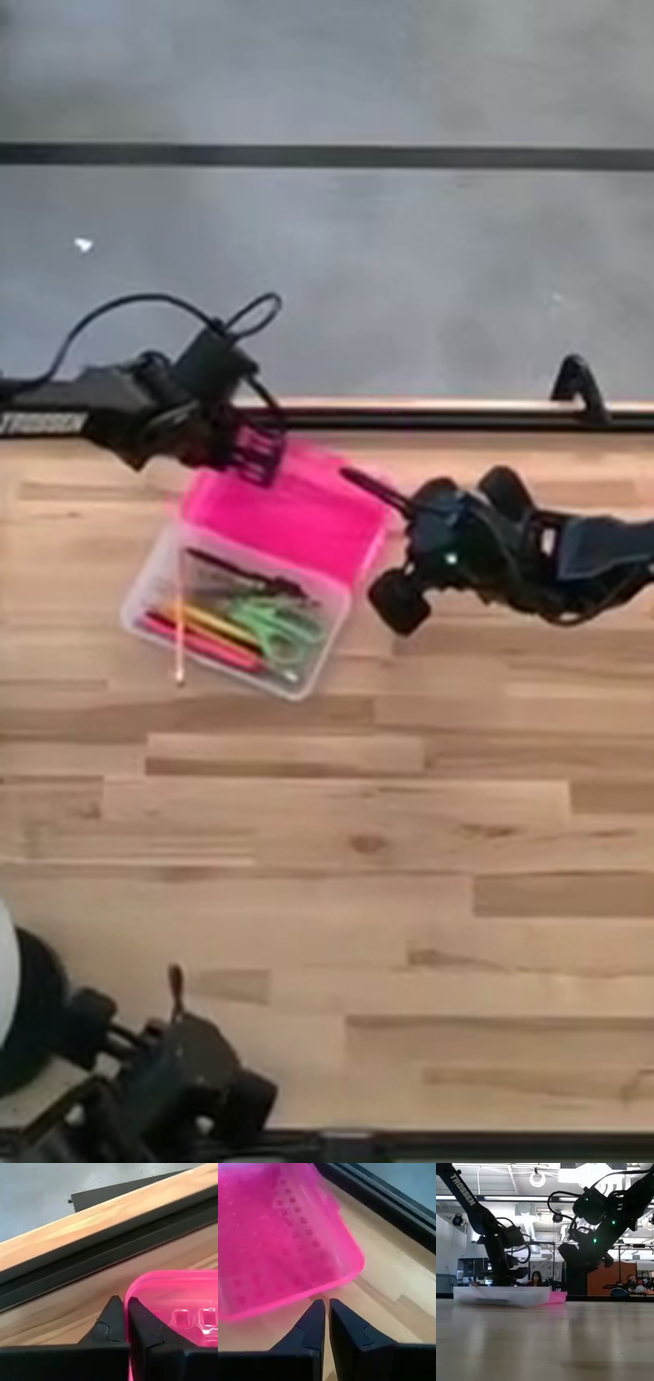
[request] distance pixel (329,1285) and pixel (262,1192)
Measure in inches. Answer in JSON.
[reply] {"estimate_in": 5.7}
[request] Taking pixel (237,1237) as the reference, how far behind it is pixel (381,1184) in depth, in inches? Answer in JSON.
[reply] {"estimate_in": 2.5}
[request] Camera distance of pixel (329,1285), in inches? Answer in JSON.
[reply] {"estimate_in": 7.7}
